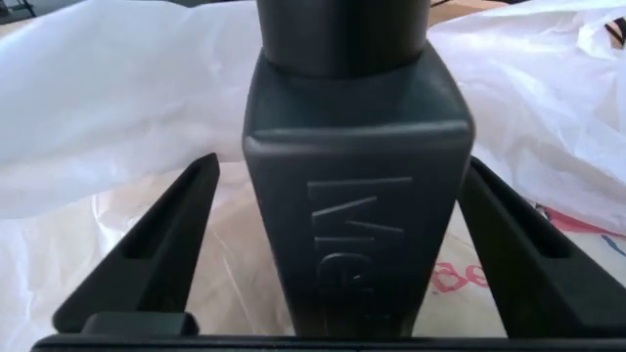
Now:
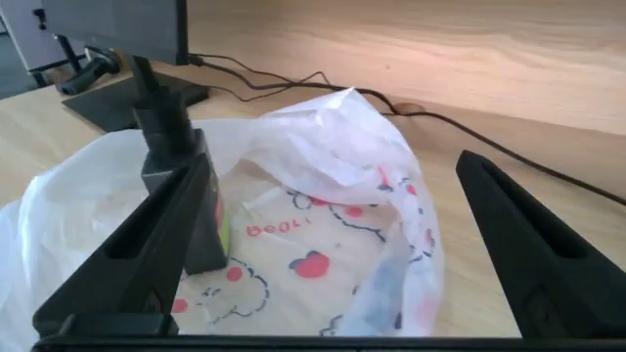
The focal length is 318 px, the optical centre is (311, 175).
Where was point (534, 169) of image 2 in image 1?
out of view
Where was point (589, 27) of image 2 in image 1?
out of view
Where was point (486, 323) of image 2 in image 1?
out of view
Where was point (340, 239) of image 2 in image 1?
out of view
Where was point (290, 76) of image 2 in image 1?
out of view
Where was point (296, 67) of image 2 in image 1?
out of view
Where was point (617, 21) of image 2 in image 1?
out of view
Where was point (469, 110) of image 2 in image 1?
out of view
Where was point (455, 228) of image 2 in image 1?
out of view
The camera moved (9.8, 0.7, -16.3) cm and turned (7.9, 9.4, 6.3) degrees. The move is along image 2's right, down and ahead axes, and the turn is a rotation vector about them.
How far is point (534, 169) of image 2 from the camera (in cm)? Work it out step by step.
Match in image 1: out of view, so can't triangulate
Depth by eye ≈ 38.2 cm
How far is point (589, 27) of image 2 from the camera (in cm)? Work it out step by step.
Match in image 1: out of view, so can't triangulate
Depth by eye ≈ 34.8 cm
